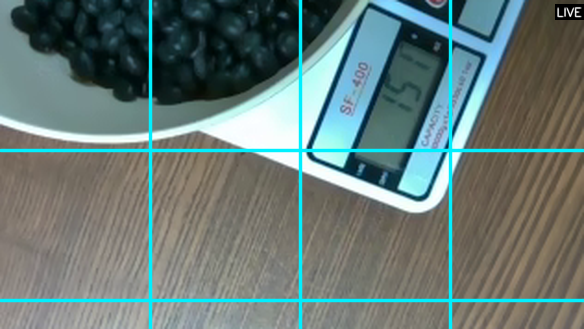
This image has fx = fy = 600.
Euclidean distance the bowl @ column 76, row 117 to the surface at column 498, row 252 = 0.184 m
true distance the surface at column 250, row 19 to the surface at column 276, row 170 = 0.084 m
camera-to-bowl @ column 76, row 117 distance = 0.190 m
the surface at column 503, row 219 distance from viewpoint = 0.265 m
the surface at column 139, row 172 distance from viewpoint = 0.280 m
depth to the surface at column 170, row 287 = 0.284 m
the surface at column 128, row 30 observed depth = 0.216 m
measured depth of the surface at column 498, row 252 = 0.266 m
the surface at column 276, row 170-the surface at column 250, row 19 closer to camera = the surface at column 250, row 19
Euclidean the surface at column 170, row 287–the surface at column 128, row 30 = 0.122 m
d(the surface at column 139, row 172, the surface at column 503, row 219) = 0.165 m
